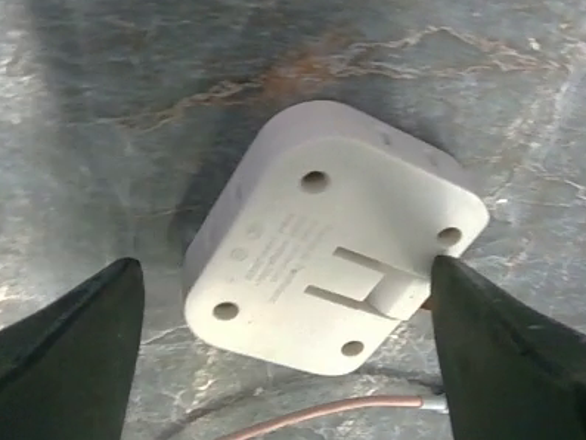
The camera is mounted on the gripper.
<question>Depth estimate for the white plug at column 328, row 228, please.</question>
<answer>Close to 13.8 cm.</answer>
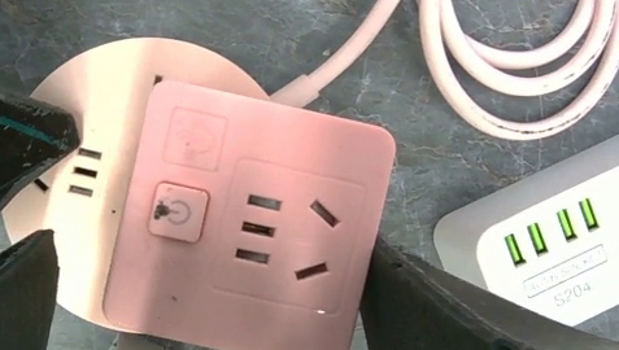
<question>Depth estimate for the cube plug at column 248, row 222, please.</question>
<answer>Close to 13.0 cm.</answer>
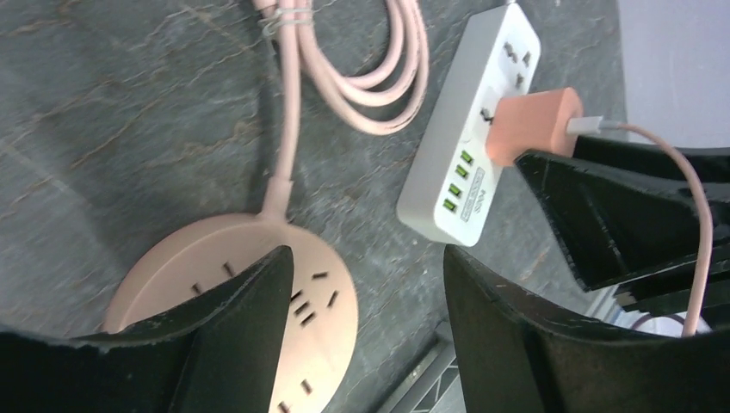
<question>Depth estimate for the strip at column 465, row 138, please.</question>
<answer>Close to 21.7 cm.</answer>
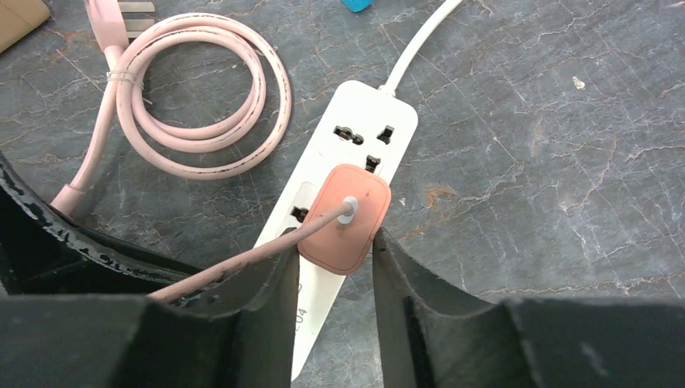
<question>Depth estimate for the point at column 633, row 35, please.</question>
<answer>Close to 23.7 cm.</answer>
